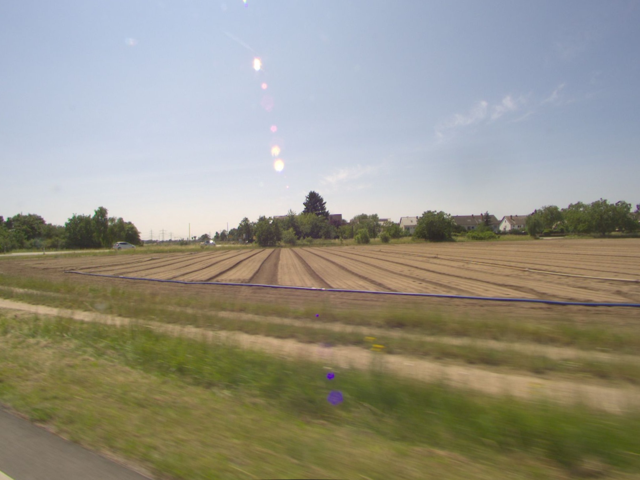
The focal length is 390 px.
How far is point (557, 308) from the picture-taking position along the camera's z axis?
385 inches

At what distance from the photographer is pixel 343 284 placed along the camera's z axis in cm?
1514

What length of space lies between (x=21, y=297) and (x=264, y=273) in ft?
38.5

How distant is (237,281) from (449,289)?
8.53m

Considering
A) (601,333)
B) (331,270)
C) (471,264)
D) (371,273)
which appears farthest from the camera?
(471,264)

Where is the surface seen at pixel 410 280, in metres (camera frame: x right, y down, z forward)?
(3.70, 1.61, 16.31)

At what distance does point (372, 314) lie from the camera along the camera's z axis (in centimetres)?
815

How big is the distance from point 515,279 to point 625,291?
4048 millimetres

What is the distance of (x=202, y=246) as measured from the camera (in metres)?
78.7

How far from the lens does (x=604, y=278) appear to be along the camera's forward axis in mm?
16294

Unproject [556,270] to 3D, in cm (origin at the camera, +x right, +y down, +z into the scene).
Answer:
(1120, 142, 1927)

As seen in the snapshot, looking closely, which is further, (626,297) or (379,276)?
(379,276)

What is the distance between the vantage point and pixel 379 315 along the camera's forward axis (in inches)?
315

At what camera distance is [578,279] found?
51.1 ft

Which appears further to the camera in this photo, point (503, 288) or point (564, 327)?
point (503, 288)

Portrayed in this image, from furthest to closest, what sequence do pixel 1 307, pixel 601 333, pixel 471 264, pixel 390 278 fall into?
pixel 471 264
pixel 390 278
pixel 1 307
pixel 601 333

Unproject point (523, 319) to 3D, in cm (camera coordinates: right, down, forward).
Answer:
(407, 155, 812)

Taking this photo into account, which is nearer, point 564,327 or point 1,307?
point 564,327

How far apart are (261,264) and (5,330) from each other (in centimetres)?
2177

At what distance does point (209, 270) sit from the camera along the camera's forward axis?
78.8 feet

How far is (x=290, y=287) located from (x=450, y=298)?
5451mm

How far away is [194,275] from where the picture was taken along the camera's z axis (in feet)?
66.8

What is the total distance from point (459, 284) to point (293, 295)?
638 centimetres
